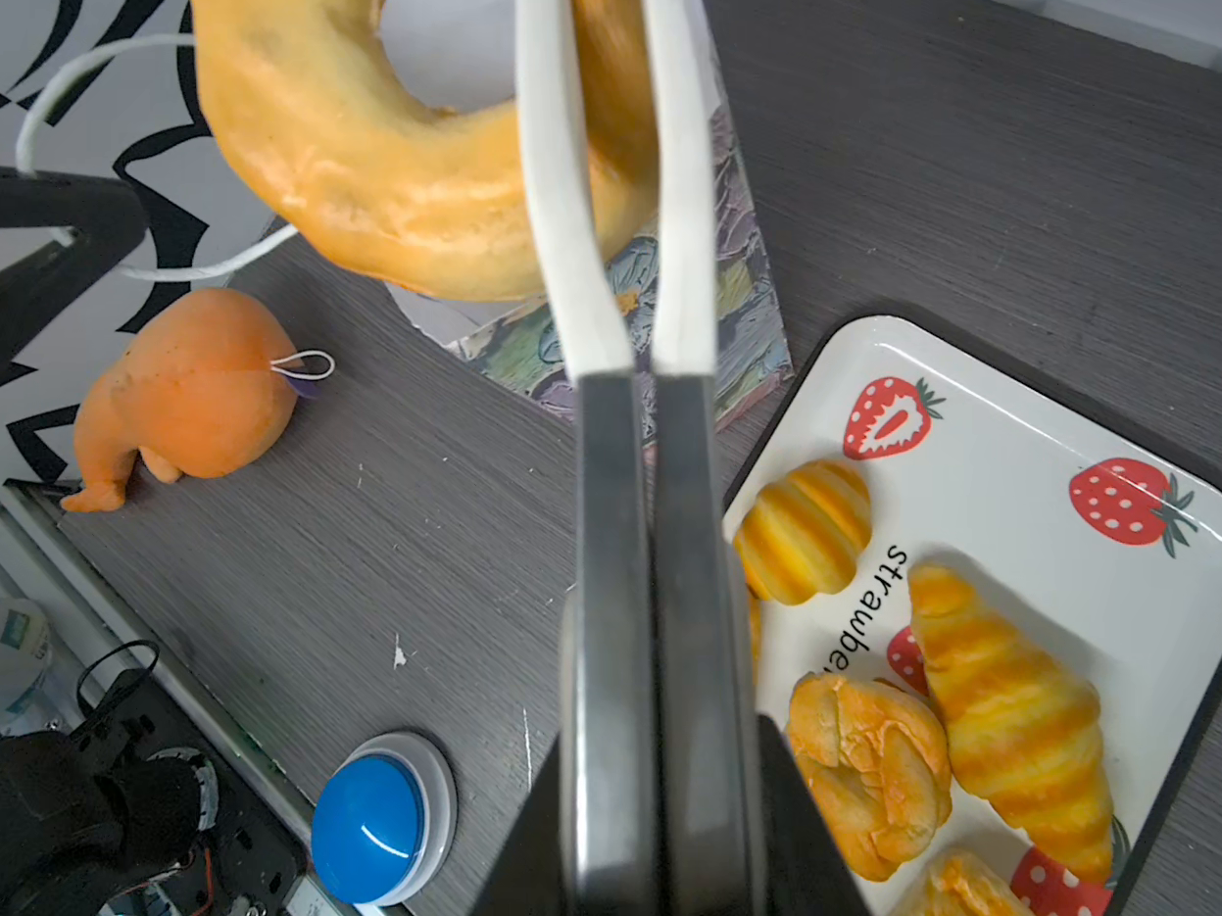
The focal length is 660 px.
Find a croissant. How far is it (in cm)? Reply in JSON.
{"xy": [1017, 703], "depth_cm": 32.7}
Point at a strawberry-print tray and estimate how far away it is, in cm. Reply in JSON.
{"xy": [1121, 569], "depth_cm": 37.3}
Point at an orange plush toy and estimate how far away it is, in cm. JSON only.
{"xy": [194, 402], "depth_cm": 44.0}
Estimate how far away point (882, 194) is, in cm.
47.2
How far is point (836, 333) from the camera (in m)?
0.445
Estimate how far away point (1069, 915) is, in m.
0.332
